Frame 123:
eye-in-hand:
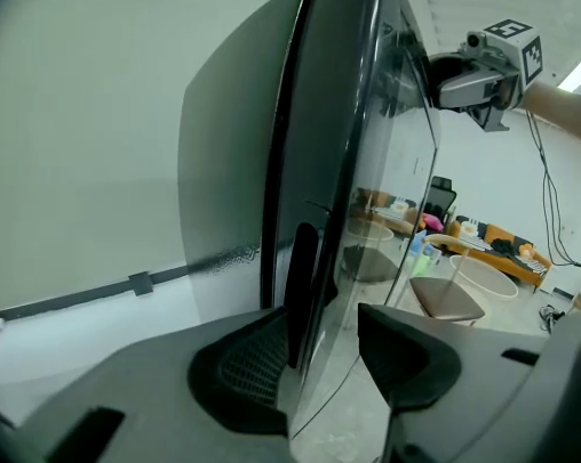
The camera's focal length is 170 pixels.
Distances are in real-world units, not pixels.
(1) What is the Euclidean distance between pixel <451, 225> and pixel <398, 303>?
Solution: 244 cm
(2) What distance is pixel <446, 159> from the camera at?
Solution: 210 cm
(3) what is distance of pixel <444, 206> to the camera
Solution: 183 cm
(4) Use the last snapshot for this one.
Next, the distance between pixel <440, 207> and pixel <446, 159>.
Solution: 112 cm
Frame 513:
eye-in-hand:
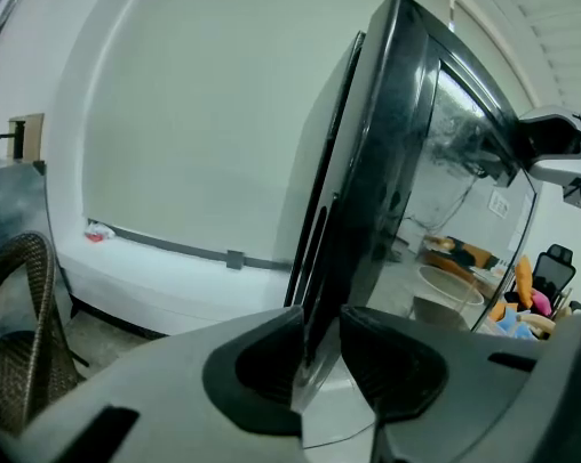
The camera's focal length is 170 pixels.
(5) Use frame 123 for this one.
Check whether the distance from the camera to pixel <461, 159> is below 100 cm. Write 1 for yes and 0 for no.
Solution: 0
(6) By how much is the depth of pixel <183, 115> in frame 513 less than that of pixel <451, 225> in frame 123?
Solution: 162 cm
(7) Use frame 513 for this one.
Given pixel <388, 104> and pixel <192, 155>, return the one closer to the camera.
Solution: Pixel <388, 104>
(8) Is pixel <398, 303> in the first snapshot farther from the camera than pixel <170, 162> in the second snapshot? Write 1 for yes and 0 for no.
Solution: 1
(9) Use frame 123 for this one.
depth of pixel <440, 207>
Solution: 187 cm
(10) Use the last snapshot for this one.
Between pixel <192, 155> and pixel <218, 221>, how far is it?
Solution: 31 cm
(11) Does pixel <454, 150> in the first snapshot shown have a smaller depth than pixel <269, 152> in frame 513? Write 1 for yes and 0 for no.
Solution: 0
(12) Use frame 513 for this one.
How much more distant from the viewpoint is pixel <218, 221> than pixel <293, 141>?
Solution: 13 cm
